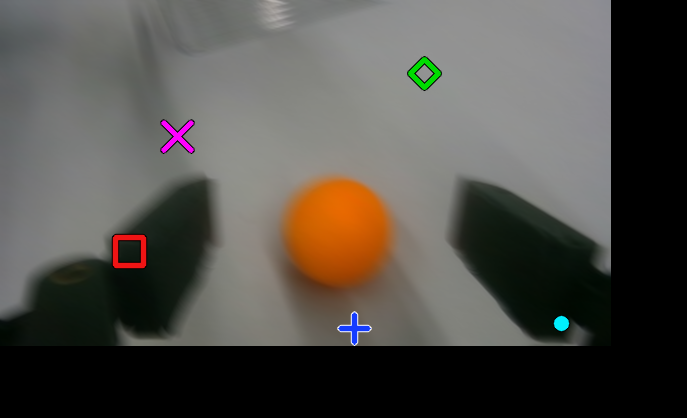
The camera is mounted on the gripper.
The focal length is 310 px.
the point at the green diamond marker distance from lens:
205 millimeters
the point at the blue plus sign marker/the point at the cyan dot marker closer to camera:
the point at the cyan dot marker
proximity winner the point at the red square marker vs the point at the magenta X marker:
the point at the red square marker
